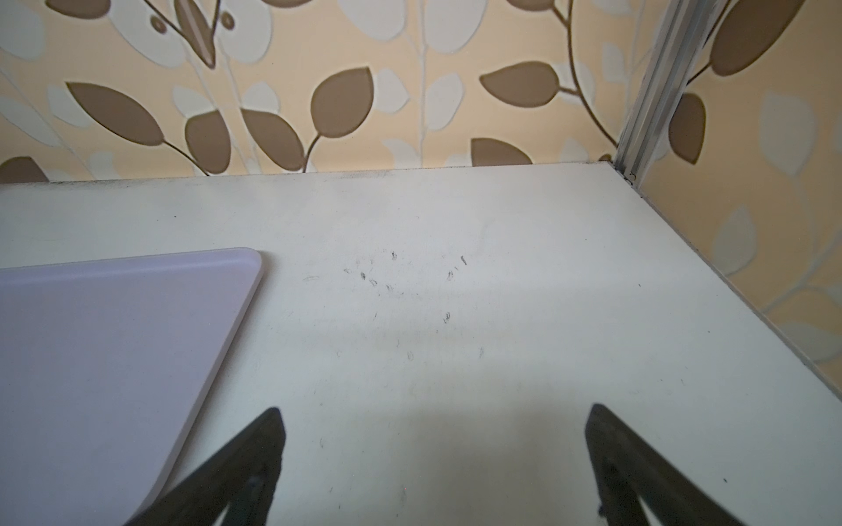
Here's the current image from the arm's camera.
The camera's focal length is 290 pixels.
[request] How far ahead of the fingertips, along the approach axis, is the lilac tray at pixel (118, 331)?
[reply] Looks like 128 millimetres.
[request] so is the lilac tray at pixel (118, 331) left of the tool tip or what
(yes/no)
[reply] yes
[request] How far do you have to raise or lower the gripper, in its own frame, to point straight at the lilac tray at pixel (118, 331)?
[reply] Move 72 millimetres down.
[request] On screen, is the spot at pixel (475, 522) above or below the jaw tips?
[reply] The spot at pixel (475, 522) appears below the jaw tips in the camera image.
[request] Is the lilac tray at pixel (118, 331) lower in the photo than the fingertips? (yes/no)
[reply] No.
